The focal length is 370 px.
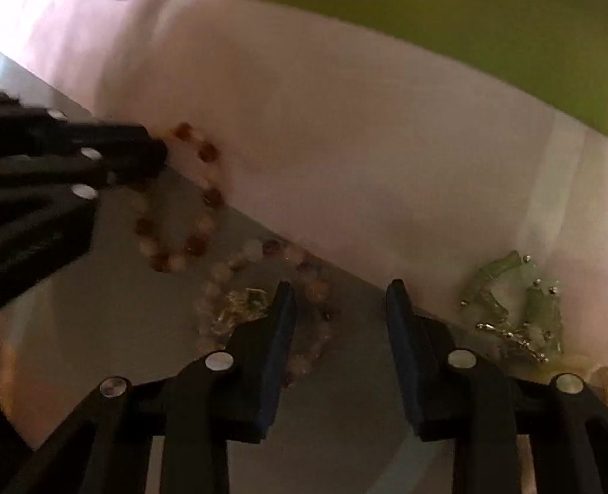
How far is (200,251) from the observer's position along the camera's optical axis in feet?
0.469

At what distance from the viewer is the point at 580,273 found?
107 mm

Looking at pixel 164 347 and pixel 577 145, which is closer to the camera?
pixel 577 145

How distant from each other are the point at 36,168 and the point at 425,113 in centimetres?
13.3

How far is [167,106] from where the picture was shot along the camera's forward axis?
0.155 meters

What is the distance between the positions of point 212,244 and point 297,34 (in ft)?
0.324

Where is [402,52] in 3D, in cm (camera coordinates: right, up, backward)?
(4.0, 8.0, -13.1)

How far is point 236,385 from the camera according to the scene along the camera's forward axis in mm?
77

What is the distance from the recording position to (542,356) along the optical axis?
0.108 m

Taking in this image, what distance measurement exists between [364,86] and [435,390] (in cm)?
11.4

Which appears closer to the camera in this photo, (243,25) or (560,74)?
(560,74)

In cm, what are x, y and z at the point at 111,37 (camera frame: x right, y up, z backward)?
(-12.3, 12.2, -17.3)

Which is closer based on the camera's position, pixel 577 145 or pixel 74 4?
pixel 577 145

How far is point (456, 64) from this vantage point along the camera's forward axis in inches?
4.92

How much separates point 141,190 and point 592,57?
0.609 feet

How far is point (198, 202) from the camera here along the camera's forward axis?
0.146 m

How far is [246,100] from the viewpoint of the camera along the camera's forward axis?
145 millimetres
